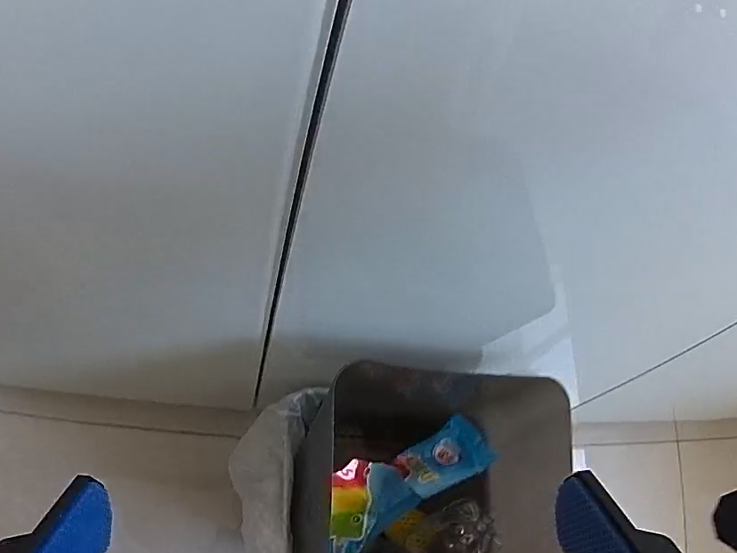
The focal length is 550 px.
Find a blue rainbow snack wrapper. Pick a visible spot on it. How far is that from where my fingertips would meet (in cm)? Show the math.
Where the fingertips would meet: pixel (335, 469), depth ~ 13.1 cm
Blue rainbow snack wrapper: pixel (457, 452), depth ~ 47.6 cm
Forward = object depth - fingertip depth = 47.6 - 13.1 = 34.5 cm
Right of the fingertips ~ 10.8 cm
Down from the fingertips ~ 7.9 cm
Total distance = sqrt(forward**2 + right**2 + down**2) = sqrt(34.5**2 + 10.8**2 + 7.9**2) = 37.0 cm
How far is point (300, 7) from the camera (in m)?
0.15
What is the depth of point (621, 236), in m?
0.26
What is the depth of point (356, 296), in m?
0.33
